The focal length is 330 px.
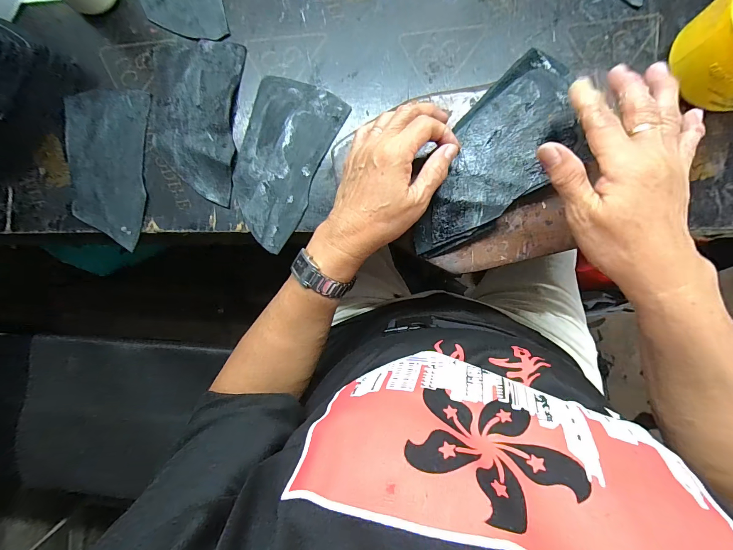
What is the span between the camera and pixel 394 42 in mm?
338

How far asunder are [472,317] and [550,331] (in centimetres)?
16.2

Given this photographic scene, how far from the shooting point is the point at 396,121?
0.275 meters

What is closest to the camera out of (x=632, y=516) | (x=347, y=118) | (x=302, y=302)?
(x=632, y=516)

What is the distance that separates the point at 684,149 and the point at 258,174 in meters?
0.362

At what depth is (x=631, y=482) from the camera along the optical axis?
0.163 metres

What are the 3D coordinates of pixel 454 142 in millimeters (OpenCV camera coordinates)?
(76, -115, 282)

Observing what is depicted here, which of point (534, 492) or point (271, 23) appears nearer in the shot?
point (534, 492)

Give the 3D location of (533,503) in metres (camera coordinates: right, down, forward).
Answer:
(0.081, 0.110, 0.158)

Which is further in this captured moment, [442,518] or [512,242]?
[512,242]

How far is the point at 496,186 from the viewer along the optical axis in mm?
291

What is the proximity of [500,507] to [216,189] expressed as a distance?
34.9cm

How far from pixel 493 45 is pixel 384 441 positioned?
377 millimetres

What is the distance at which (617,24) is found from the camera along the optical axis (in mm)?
322

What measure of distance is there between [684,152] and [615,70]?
8.1 centimetres

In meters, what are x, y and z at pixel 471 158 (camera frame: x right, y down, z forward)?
(0.094, -0.105, 0.293)

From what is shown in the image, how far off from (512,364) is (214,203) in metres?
0.322

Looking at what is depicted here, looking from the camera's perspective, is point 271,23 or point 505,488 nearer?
point 505,488

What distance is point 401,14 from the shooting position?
0.337 meters

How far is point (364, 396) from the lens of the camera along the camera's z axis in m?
0.215

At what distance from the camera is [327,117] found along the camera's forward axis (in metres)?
0.338

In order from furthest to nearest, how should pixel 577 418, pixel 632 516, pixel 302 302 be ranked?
pixel 302 302
pixel 577 418
pixel 632 516

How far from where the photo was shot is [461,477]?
0.541ft
